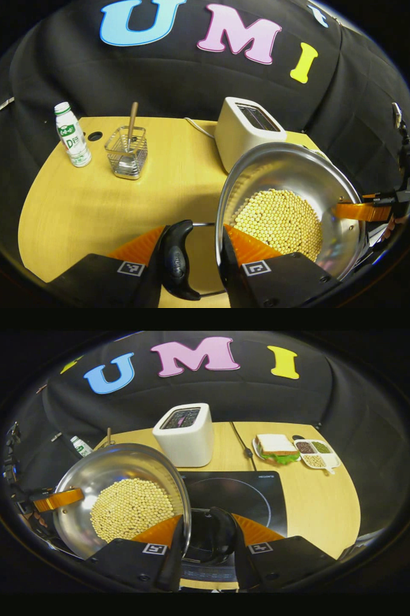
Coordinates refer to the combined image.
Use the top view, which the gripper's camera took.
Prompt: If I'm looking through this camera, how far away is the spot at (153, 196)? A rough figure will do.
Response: Approximately 331 millimetres

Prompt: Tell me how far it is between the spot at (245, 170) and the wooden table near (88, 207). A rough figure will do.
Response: Approximately 323 millimetres

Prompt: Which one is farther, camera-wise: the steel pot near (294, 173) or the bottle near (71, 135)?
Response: The bottle

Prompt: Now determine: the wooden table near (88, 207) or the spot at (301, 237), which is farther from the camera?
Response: The wooden table near (88, 207)

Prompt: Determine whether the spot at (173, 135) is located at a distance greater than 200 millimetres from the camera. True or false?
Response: True

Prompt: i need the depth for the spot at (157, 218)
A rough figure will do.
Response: Approximately 287 millimetres

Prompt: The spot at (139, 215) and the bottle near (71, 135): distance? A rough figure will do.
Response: Approximately 260 millimetres

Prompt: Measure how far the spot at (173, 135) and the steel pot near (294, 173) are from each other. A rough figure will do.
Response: Approximately 414 millimetres

